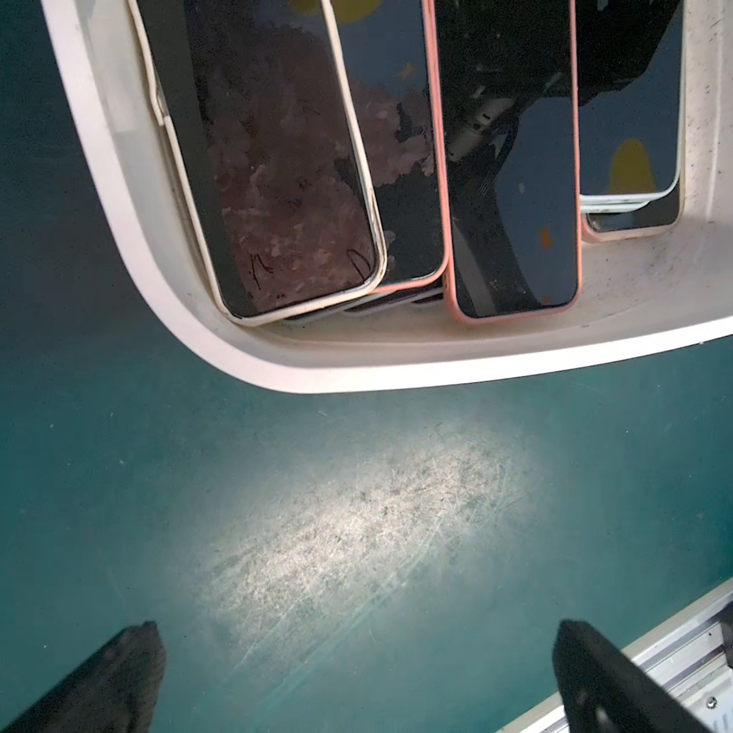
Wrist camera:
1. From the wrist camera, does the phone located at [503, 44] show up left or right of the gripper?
That's right.
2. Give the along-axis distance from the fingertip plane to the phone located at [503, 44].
Around 172 mm to go.
